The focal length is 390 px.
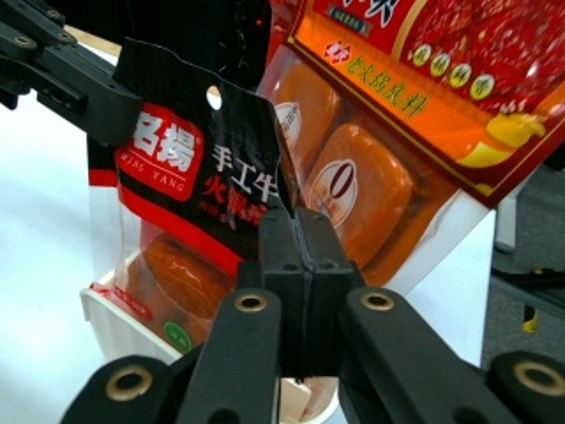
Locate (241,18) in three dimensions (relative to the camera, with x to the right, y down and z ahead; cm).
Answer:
(-21.2, -97.9, 192.6)

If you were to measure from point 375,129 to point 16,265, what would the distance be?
0.275 meters

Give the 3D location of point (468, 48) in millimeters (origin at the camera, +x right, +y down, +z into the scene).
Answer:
(71, -63, 151)

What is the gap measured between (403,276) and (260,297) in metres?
0.116

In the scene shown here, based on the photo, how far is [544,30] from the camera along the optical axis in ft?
0.431

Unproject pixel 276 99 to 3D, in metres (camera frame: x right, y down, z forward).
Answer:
(-0.004, -0.072, 0.246)

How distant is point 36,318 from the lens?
25.1cm

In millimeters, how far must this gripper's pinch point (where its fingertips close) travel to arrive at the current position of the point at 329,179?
87

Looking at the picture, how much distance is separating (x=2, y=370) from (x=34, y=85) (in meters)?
0.184

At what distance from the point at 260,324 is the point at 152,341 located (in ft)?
0.403

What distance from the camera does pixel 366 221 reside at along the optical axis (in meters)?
0.169

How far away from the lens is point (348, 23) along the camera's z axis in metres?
0.209

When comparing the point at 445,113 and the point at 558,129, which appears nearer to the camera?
the point at 558,129

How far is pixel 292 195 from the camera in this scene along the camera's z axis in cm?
11.4

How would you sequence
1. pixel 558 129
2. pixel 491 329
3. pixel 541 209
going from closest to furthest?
pixel 558 129 < pixel 491 329 < pixel 541 209

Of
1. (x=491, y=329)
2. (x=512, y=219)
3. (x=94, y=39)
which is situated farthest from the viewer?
(x=512, y=219)

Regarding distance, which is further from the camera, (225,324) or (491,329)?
(491,329)

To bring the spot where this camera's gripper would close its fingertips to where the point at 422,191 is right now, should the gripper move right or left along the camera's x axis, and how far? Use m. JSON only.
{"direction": "right", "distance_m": 0.054}

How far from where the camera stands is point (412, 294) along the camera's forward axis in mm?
344

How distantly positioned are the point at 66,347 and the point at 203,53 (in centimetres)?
165.8

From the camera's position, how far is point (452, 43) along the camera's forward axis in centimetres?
15.7

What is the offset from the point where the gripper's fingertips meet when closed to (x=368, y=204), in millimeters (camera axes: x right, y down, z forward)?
(35, -10, 57)

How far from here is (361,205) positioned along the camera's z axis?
6.79 inches

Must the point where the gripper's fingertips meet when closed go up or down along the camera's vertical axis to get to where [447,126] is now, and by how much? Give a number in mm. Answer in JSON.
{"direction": "up", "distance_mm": 39}

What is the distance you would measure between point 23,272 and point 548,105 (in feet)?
1.067

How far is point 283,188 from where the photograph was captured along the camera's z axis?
112 millimetres
